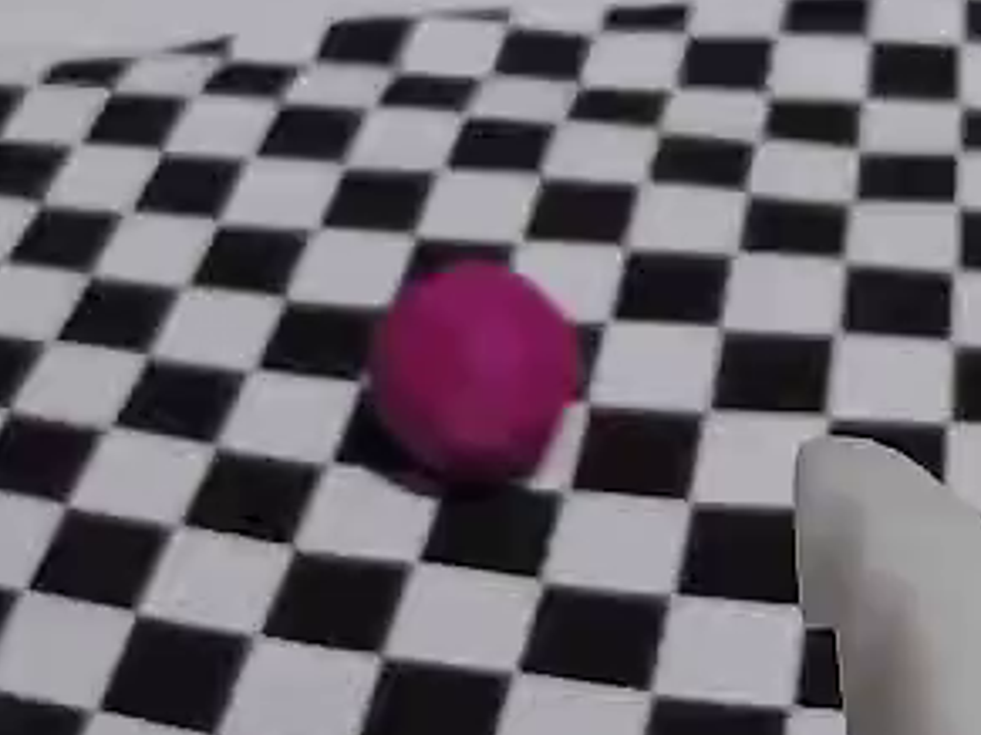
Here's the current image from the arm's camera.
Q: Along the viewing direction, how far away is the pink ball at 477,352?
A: approx. 28 cm
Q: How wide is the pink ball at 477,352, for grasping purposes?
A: approx. 3 cm
